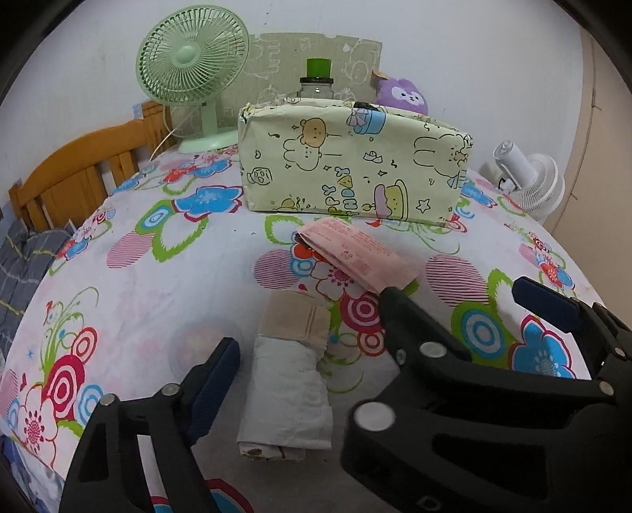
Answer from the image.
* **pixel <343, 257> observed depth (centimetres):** 16
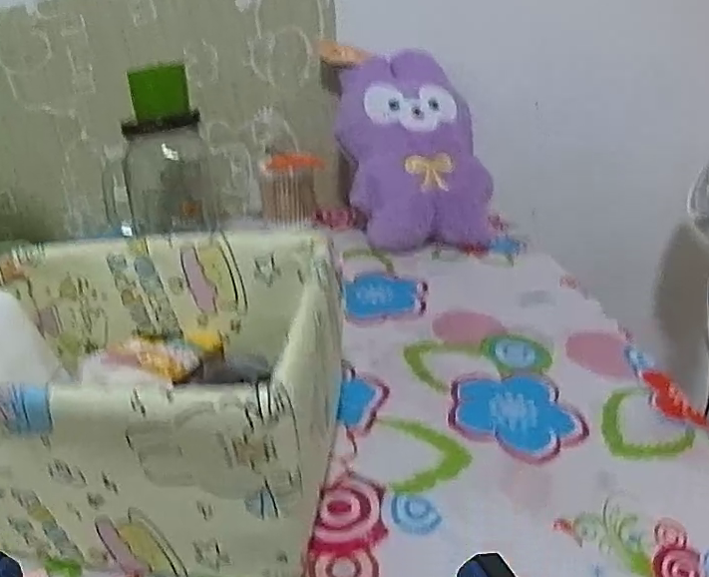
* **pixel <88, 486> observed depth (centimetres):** 20
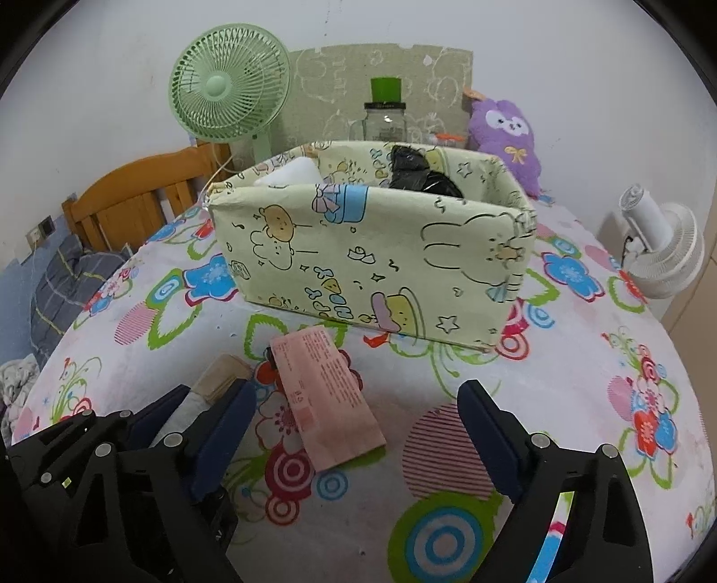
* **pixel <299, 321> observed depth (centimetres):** 19
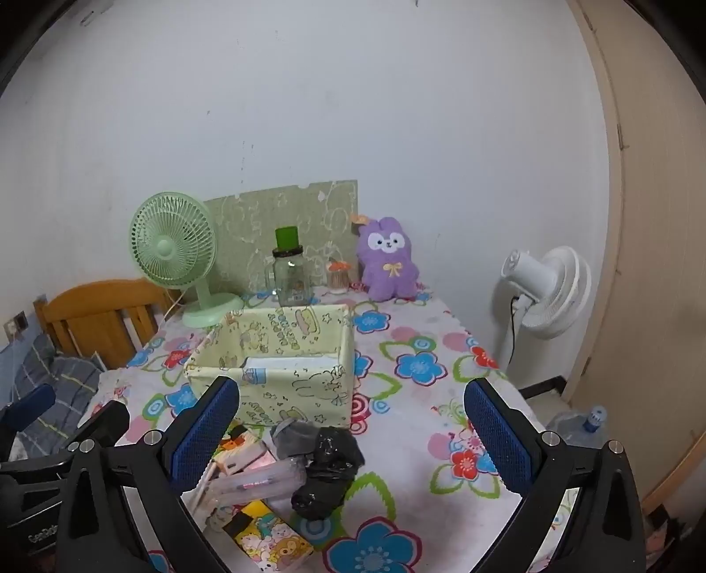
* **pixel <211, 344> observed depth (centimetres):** 33
